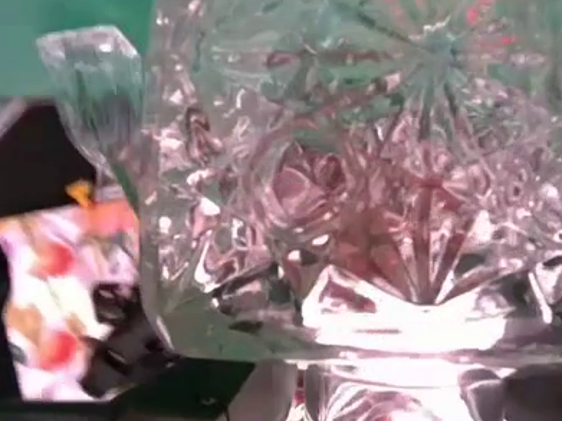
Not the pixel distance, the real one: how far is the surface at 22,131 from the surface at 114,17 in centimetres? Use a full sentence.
Between the surface at 22,131 and the surface at 114,17, the distance is 17.1 centimeters.
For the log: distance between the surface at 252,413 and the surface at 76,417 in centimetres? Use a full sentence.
As the crow flies, the surface at 252,413 to the surface at 76,417 is 3.6 centimeters.
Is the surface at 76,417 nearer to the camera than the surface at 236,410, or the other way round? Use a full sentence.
Of the surface at 236,410 and the surface at 76,417, the lower depth value goes to the surface at 76,417.
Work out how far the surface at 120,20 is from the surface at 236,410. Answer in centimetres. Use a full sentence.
The estimated distance from the surface at 236,410 to the surface at 120,20 is 32.2 centimeters.
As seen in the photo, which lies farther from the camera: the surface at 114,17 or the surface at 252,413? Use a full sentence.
Comparing how far the surface at 114,17 and the surface at 252,413 are from the camera, the farther is the surface at 114,17.
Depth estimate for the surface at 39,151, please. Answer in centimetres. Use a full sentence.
The camera sees the surface at 39,151 at a depth of 43.6 centimeters.
